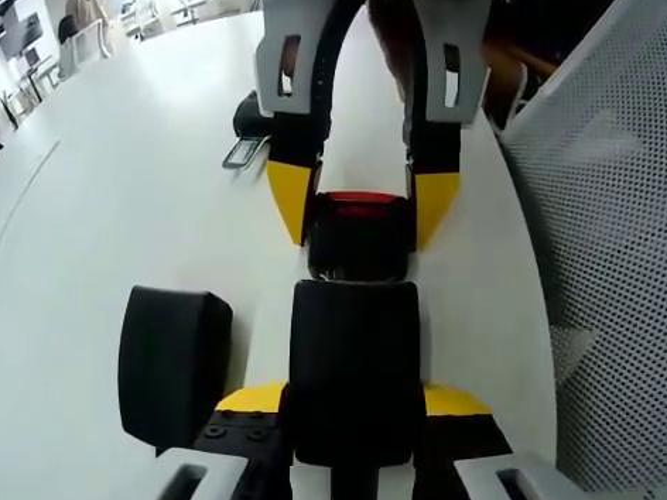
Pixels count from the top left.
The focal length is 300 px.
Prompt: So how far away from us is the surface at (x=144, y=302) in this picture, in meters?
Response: 0.111 meters.

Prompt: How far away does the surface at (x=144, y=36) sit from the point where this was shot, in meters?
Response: 2.448 meters.

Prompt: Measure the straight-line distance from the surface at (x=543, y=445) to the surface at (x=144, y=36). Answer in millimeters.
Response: 4370 millimeters.

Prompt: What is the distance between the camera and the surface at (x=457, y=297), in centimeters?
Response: 13.8 centimeters.

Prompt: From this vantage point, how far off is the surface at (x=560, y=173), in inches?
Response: 6.0 inches.

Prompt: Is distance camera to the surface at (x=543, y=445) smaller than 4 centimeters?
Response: No.

